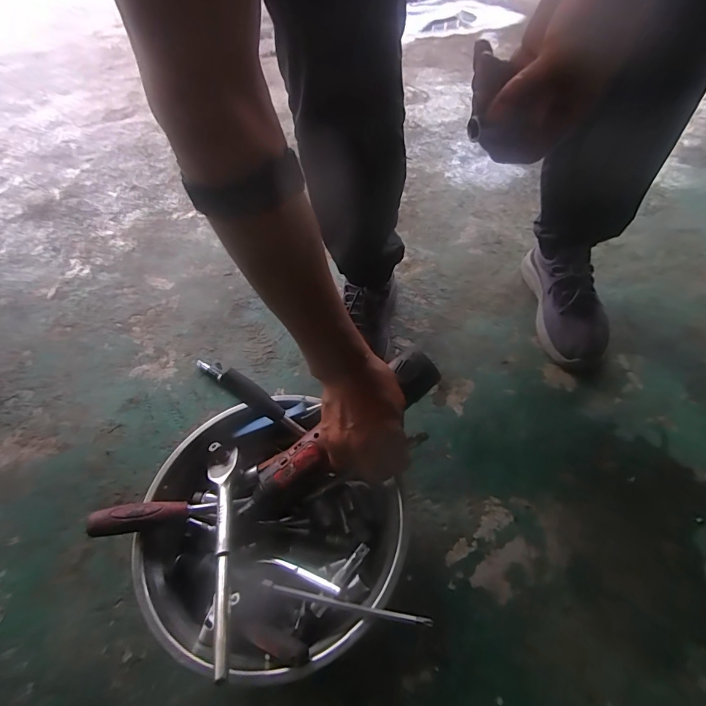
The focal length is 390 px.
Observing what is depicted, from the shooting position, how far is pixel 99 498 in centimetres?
49.1

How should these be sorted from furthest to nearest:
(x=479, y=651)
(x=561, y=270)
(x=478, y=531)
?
(x=561, y=270) → (x=478, y=531) → (x=479, y=651)

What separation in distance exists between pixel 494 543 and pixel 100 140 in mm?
1411

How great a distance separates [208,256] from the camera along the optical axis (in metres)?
0.826

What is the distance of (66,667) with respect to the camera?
389mm

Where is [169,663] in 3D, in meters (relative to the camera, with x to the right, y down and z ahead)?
(-0.182, 0.307, 0.390)

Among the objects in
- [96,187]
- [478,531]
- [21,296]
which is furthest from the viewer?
[96,187]

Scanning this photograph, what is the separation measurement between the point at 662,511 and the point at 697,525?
0.035 metres

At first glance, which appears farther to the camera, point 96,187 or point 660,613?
point 96,187

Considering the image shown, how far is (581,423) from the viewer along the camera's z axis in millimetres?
530

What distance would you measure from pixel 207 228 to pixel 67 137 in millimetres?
712

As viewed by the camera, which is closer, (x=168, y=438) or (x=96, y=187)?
(x=168, y=438)

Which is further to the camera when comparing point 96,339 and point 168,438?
point 96,339

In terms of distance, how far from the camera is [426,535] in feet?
1.492

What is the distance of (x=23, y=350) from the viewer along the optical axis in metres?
0.653

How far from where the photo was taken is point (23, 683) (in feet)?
1.250

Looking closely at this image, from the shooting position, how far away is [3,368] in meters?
0.628

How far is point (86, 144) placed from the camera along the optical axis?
1.149 m

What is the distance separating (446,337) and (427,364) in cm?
22.4

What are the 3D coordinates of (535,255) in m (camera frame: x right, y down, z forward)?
(0.315, -0.169, 0.682)

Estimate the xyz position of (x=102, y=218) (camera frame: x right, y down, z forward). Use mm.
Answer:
(-573, -307, 903)

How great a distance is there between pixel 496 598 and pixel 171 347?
1.894 feet

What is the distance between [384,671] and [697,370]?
0.604 meters
